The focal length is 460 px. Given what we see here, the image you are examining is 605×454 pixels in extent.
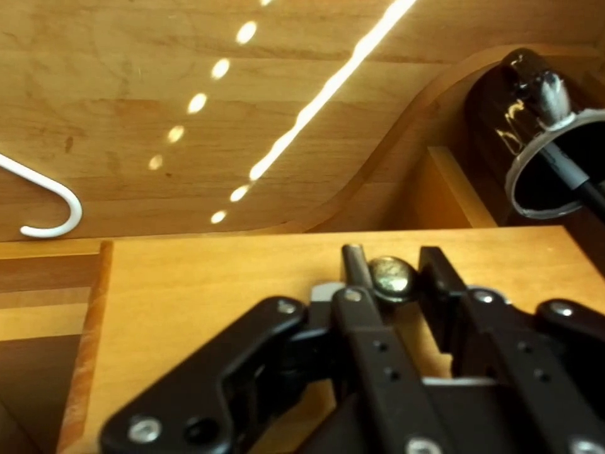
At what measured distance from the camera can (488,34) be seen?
0.32 m

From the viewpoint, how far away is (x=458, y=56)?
1.061ft

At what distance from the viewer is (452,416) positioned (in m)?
0.09

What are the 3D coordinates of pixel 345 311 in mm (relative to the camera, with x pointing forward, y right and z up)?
(120, 11, -22)

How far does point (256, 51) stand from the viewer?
0.983 feet

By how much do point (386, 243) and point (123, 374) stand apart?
11.2cm

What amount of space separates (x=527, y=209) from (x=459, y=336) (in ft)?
0.65

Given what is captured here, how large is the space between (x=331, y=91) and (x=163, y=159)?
0.436 ft

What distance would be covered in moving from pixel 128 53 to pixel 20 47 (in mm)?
60

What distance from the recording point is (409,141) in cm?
34.9

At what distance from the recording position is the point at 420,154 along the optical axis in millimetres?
357

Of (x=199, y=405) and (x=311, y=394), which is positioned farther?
(x=311, y=394)

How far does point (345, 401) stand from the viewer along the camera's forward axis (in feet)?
0.30

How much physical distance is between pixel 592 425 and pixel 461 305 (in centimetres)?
5.2

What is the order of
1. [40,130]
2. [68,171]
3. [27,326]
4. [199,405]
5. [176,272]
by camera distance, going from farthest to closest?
[68,171] → [40,130] → [27,326] → [176,272] → [199,405]

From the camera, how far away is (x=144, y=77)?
300mm

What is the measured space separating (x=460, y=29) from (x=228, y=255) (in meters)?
0.24

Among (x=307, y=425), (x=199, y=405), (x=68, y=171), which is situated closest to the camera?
(x=199, y=405)

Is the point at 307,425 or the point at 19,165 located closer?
the point at 307,425

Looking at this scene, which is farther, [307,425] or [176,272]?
[176,272]

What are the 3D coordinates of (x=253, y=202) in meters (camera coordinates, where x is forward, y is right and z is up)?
(0.388, -0.041, 0.021)

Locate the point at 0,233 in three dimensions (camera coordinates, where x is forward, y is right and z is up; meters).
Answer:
(0.368, -0.239, -0.005)

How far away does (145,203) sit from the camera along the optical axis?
371 millimetres
